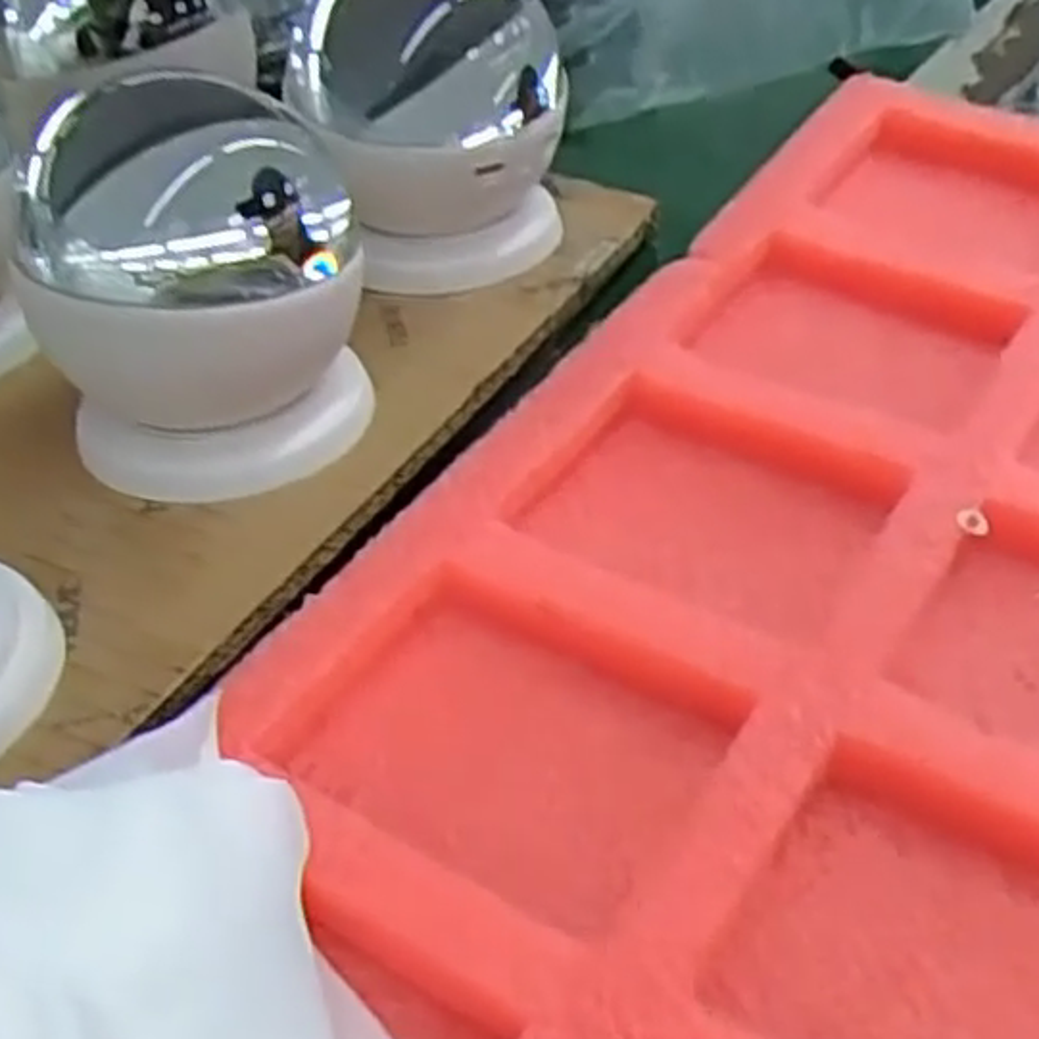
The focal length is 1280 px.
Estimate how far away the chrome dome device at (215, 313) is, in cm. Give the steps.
Edges: (188, 71), (188, 503)
True size ≈ 9.6 cm
Apparent size = 503 − 71 = 432 px
Distance from the camera = focal length × true size ÷ apparent size = 1280 × 9.6 ÷ 432 = 28.4 cm
